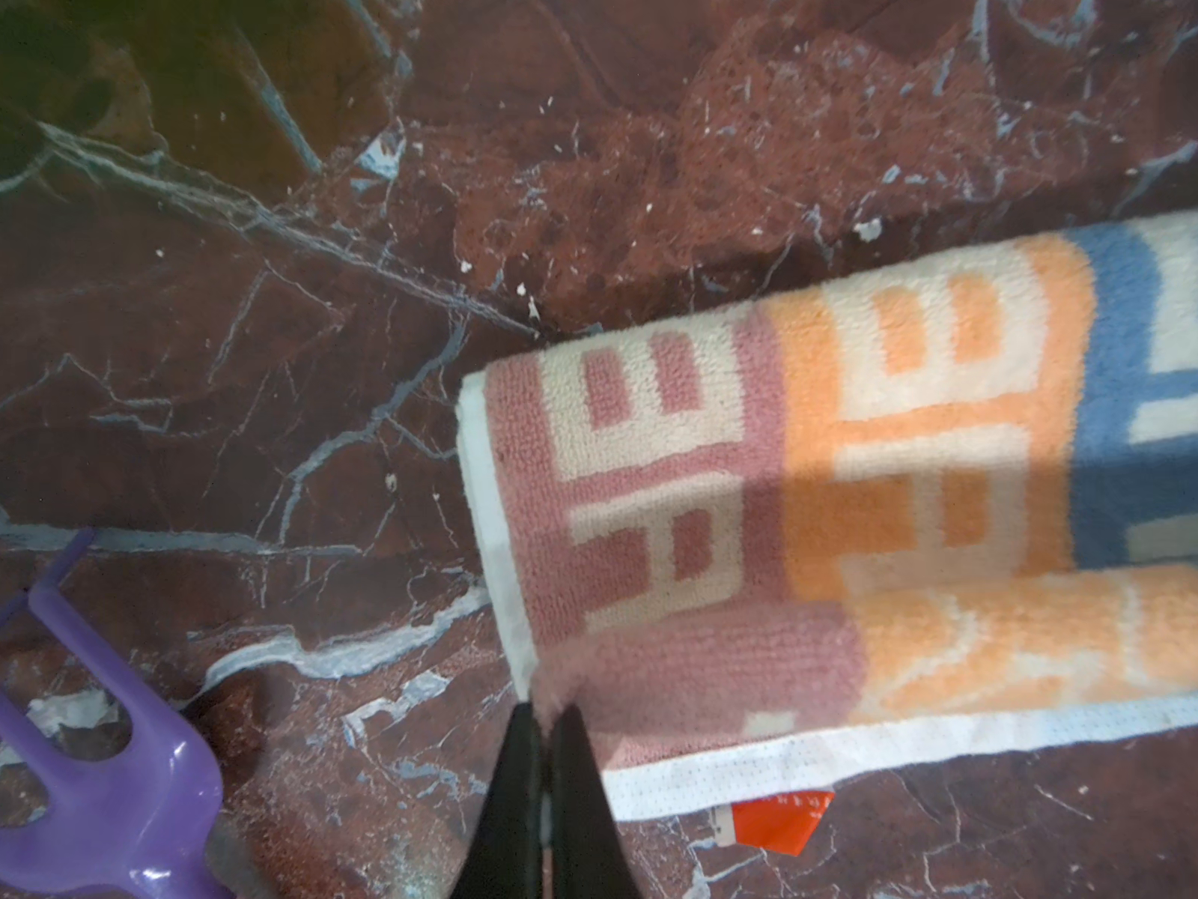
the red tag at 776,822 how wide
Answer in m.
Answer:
Something like 0.014 m.
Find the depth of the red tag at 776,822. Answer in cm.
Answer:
About 13.3 cm.
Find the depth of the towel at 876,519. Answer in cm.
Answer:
Approximately 11.9 cm.
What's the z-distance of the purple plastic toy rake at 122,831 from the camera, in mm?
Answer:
136 mm from the camera.
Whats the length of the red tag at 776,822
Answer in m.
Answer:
Estimated 0.026 m.
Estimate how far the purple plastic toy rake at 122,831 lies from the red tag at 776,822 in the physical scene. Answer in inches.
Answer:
Somewhere around 6.9 in.
